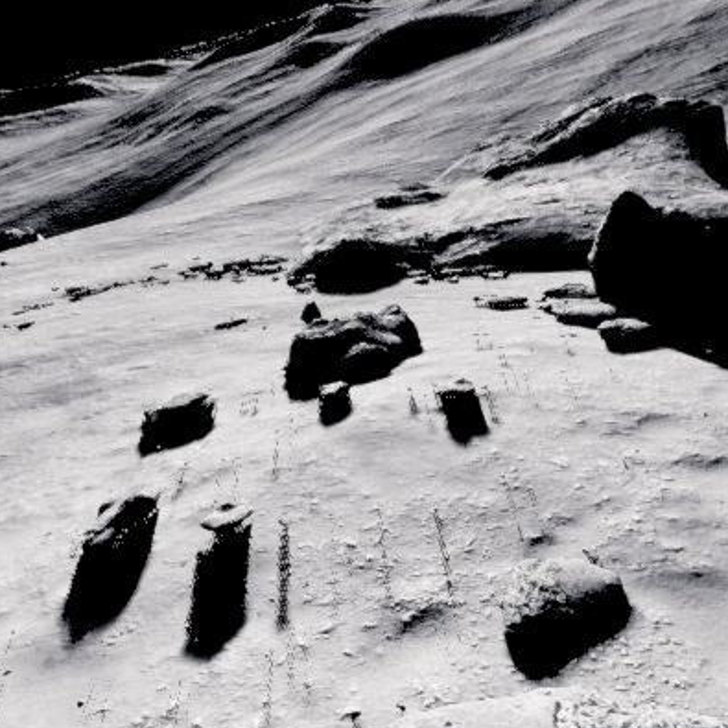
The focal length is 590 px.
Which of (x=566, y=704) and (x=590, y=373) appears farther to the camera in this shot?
(x=590, y=373)

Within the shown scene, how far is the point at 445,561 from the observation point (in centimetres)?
596

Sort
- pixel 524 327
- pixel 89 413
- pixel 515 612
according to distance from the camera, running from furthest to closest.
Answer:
1. pixel 89 413
2. pixel 524 327
3. pixel 515 612

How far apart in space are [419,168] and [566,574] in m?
52.6

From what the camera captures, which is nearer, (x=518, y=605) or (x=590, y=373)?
(x=518, y=605)

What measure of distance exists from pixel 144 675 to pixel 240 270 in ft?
92.1

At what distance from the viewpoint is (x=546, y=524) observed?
6.10 meters

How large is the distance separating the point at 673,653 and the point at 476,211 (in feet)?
86.5

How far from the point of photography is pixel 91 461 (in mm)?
10841

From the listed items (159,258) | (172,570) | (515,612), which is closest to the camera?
(515,612)

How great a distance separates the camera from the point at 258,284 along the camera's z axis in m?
27.2

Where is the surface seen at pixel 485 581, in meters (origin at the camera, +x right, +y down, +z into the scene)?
(1.11, 1.94, 5.53)

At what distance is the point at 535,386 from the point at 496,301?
6.94m

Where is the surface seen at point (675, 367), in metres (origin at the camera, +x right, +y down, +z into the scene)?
(4.88, 0.02, 9.18)

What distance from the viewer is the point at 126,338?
19.7 meters

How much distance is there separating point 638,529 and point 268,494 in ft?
13.7

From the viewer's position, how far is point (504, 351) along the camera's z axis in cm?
1065

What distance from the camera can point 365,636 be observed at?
5.23 meters

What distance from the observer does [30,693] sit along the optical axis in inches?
221

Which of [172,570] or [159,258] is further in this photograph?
[159,258]

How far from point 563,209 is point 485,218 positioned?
3490 mm

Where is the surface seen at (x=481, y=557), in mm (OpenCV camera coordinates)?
(1146, 1837, 5881)

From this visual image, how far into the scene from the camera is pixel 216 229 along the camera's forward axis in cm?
4627
